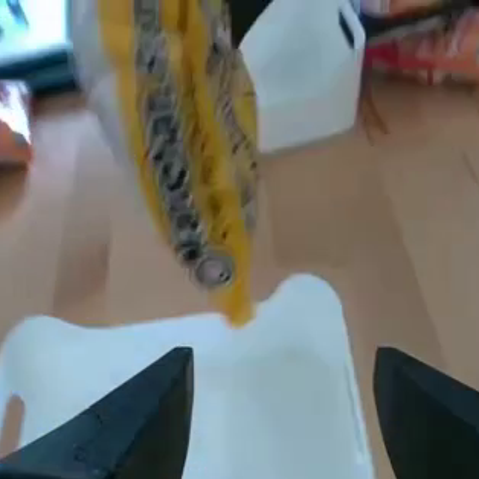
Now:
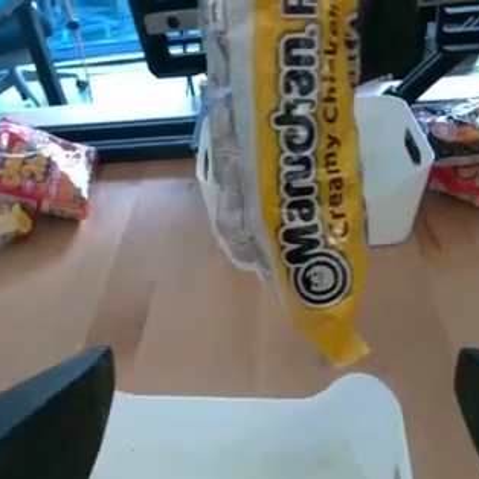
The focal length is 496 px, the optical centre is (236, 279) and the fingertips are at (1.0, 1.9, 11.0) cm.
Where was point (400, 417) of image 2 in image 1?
[341, 314]
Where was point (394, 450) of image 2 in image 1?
[339, 342]
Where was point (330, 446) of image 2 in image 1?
[288, 343]
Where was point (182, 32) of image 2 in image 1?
out of view
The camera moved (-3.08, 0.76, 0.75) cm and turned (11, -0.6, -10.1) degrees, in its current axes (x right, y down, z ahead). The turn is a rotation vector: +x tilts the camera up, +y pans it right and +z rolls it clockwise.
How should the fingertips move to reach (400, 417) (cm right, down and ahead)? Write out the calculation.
In image 1: (341, 314)
Lens distortion: small
Without the rotation = (341, 314) rotated by (-11, 0.6, 10.1) degrees = (334, 431)
Disparity in x = 334 - 400 = -66 px
Pixels from centre = 334 - 236 = 98 px
Depth = (focal length * move right - pixels from centre * move ahead) / disparity = (496 * (-3.08) - 98 * 0.75) / (-66) = (-1527.68 - 73.5) / (-66) = -1601.18 / (-66) = 24.3 cm
Right of the camera = (x - centre x) * depth / focal length = (400 - 236) * 24.3 / 496 = 8.0 cm
Down from the camera = (y - centre y) * depth / focal length = (417 - 279) * 24.3 / 496 = 6.8 cm
Offset = (right, down, depth) - fingertips = (8.0, 6.8, 24.3) - (1.0, 1.9, 11.0) = (7.0, 4.9, 13.3) cm
If I closed now, would that point be between the fingertips? no
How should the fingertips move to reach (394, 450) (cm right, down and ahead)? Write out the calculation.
In image 1: (339, 342)
Lens distortion: small
Without the rotation = (339, 342) rotated by (-11, 0.6, 10.1) degrees = (328, 461)
Disparity in x = 328 - 394 = -66 px
Pixels from centre = 328 - 236 = 92 px
Depth = (focal length * move right - pixels from centre * move ahead) / disparity = (496 * (-3.08) - 92 * 0.75) / (-66) = (-1527.68 - 69) / (-66) = -1596.68 / (-66) = 24.2 cm
Right of the camera = (x - centre x) * depth / focal length = (394 - 236) * 24.2 / 496 = 7.7 cm
Down from the camera = (y - centre y) * depth / focal length = (450 - 279) * 24.2 / 496 = 8.3 cm
Offset = (right, down, depth) - fingertips = (7.7, 8.3, 24.2) - (1.0, 1.9, 11.0) = (6.7, 6.4, 13.2) cm
If I closed now, would that point be between the fingertips? no
